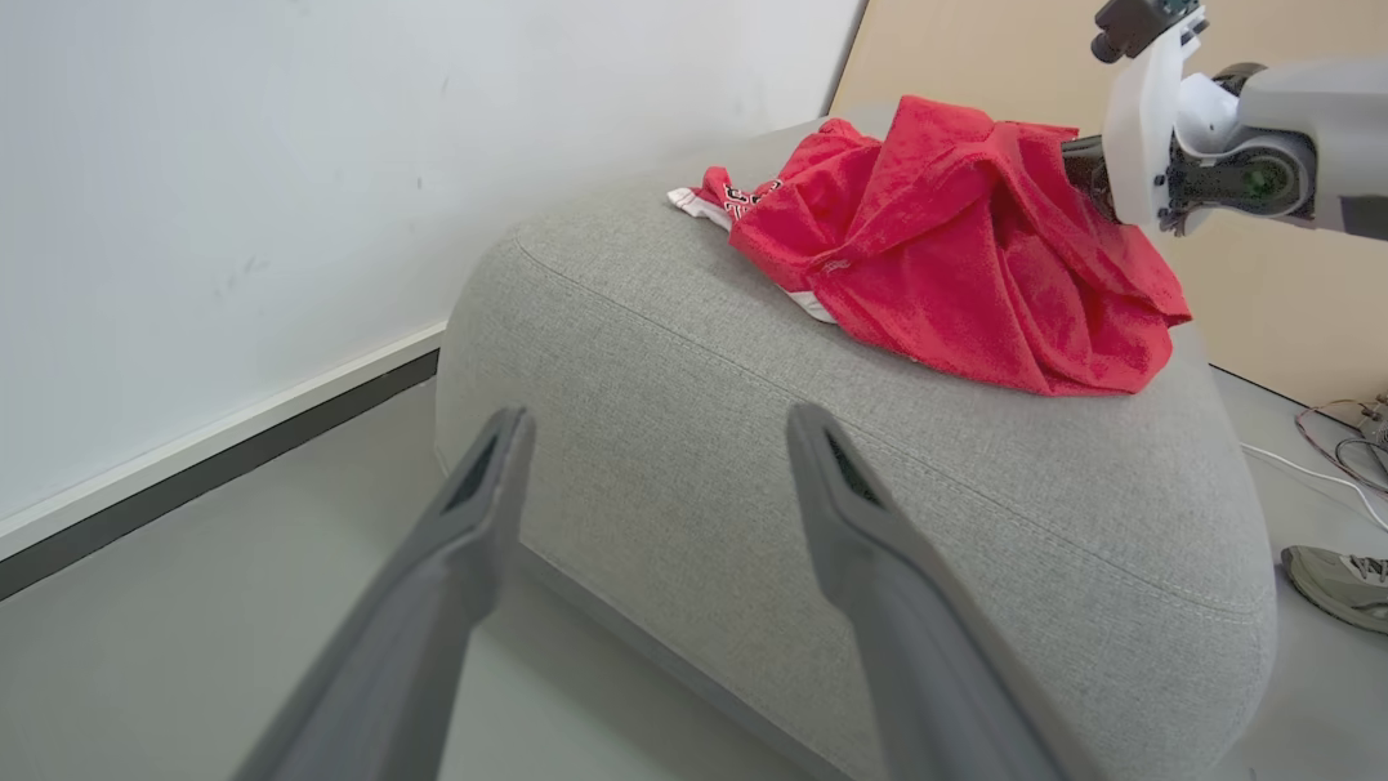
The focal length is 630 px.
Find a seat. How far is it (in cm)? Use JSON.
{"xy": [978, 489], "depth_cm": 33.3}
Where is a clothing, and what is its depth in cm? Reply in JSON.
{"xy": [954, 257], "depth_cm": 35.2}
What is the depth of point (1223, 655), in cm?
30.1
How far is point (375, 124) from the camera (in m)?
0.564
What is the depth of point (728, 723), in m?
0.527
